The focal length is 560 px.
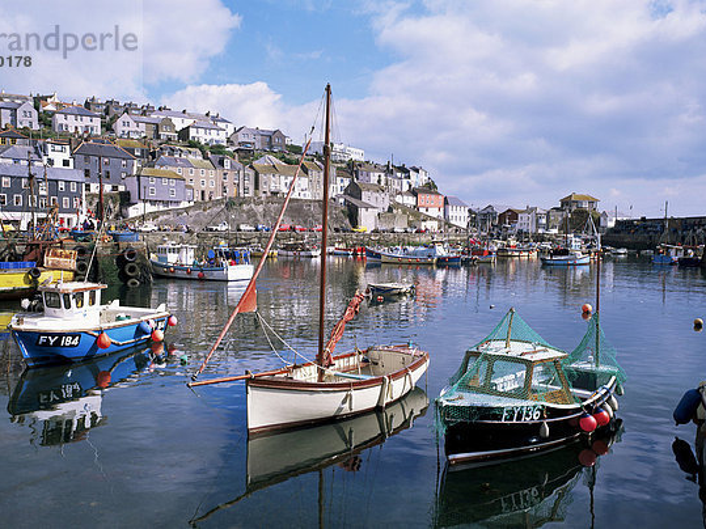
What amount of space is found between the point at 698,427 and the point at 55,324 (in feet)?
76.0

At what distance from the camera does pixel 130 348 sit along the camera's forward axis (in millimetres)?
26067

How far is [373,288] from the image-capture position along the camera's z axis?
5104 cm

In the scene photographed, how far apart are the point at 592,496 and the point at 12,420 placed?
53.2 ft

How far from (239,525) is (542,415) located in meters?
8.19

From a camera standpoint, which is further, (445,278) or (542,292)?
(445,278)

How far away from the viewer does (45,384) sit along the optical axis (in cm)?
2035

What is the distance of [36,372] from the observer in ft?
71.1

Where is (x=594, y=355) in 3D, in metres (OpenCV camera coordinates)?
(8.58, 3.25, 20.08)

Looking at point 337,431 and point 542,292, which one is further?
point 542,292

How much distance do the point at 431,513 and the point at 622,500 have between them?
460cm

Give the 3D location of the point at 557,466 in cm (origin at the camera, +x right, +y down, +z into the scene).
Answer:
(524, 520, 1444)

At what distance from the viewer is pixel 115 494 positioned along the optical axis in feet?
40.0

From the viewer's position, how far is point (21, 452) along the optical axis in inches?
561

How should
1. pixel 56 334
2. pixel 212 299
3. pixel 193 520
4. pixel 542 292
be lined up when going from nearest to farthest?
pixel 193 520, pixel 56 334, pixel 212 299, pixel 542 292

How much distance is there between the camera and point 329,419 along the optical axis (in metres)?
16.6

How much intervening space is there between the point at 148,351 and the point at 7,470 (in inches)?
511

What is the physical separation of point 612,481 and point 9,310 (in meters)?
36.5

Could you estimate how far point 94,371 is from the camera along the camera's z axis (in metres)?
22.4

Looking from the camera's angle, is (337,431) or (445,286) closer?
(337,431)

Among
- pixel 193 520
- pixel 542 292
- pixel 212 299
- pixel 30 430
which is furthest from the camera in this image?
pixel 542 292

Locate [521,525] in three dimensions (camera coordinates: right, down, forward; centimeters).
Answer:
(356, 551, 1183)

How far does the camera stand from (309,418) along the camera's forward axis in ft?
53.1
